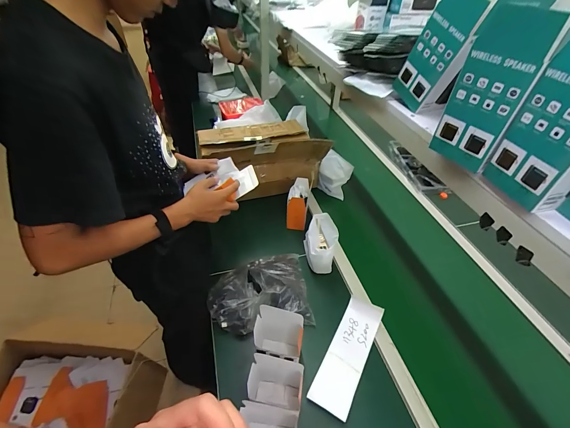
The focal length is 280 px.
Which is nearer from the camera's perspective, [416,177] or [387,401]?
[387,401]

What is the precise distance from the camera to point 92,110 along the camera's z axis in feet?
1.294

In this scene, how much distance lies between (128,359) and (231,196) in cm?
82.5

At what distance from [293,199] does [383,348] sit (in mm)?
489

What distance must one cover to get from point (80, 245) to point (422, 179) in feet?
3.931

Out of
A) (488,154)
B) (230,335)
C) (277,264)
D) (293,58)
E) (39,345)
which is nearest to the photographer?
(488,154)

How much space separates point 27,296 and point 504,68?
7.210ft

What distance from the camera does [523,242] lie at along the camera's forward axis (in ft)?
1.201

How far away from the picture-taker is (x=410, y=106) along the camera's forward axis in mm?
596

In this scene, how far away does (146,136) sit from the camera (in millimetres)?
503

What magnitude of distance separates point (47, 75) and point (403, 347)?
4.270 ft

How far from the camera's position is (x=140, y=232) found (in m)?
0.531

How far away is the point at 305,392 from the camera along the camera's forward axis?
61.2cm

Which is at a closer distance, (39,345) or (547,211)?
(547,211)

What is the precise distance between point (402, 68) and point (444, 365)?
3.352 ft

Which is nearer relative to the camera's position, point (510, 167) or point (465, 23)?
point (510, 167)

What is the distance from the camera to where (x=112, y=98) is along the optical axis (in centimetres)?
43.1

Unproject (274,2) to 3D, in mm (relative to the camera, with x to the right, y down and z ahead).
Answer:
(-56, -1077, 1433)

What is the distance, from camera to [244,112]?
1498 millimetres

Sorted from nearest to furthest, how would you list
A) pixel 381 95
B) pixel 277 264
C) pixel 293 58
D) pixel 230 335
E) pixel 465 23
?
pixel 465 23, pixel 381 95, pixel 230 335, pixel 277 264, pixel 293 58

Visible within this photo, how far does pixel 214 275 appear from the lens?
2.774ft

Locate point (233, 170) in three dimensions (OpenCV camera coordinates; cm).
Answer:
(-13.5, -11.5, 74.0)

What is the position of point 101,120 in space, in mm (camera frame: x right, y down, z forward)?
(-271, -138, 413)
